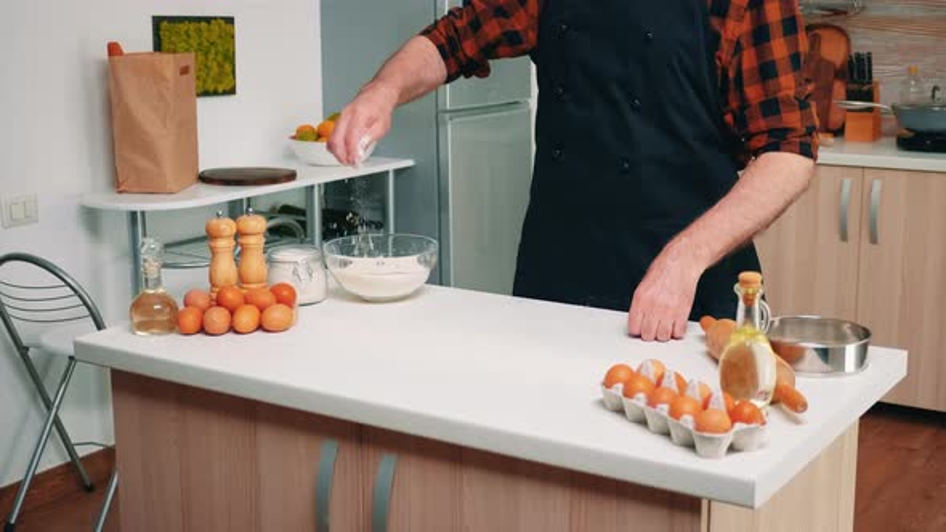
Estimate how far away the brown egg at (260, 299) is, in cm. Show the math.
Opposite edges: (244, 299), (275, 299)
Actual size ≈ 5.0 cm
Apparent size = 275 - 244 = 31 px
Focal length ≈ 1280 px
Depth = focal length * actual size / apparent size = 1280 * 5.0 / 31 = 206.5 cm
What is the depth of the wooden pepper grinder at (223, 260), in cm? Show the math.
Opposite edges: (219, 215), (224, 287)
Actual size ≈ 12.1 cm
Apparent size = sqrt((224 - 219)^2 + (287 - 215)^2) = 72 px
Depth = focal length * actual size / apparent size = 1280 * 12.1 / 72 = 215.1 cm
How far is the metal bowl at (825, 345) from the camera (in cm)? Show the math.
Opposite edges: (767, 336), (871, 336)
Actual size ≈ 14.8 cm
Apparent size = 871 - 767 = 104 px
Depth = focal length * actual size / apparent size = 1280 * 14.8 / 104 = 182.2 cm
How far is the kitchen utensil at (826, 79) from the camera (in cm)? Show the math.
Opposite edges: (828, 23), (830, 133)
Actual size ≈ 40.0 cm
Apparent size = sqrt((830 - 828)^2 + (133 - 23)^2) = 110 px
Depth = focal length * actual size / apparent size = 1280 * 40.0 / 110 = 465.5 cm
